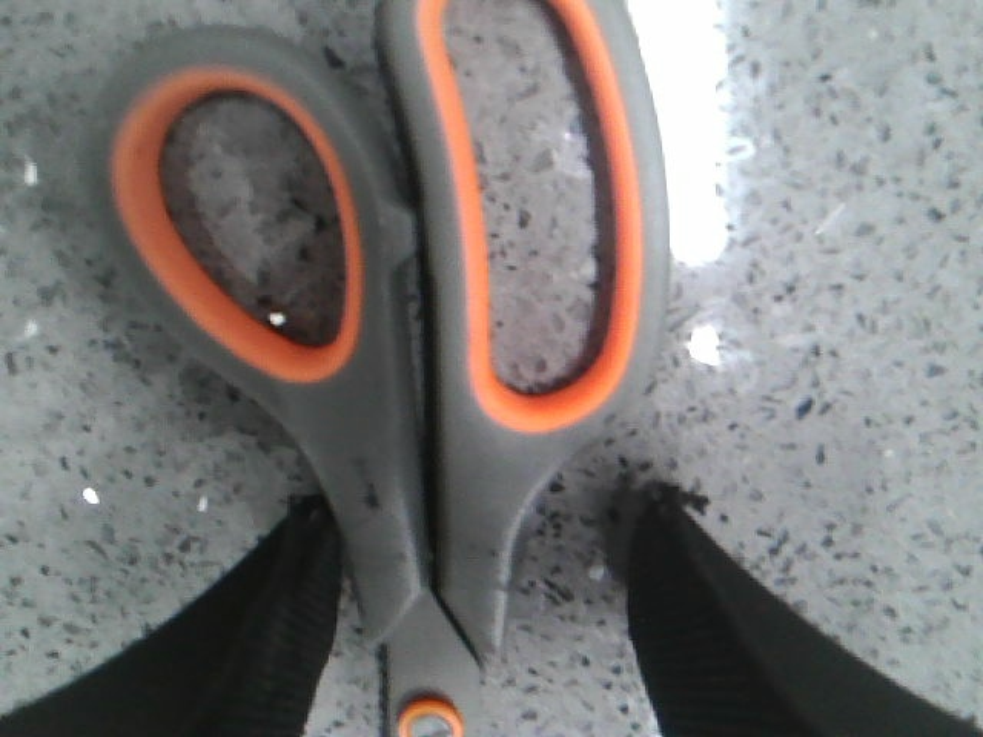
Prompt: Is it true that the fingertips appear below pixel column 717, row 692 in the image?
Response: no

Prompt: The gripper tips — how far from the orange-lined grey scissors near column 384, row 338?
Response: 3.7 cm

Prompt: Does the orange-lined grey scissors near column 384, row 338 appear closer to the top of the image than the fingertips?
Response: yes

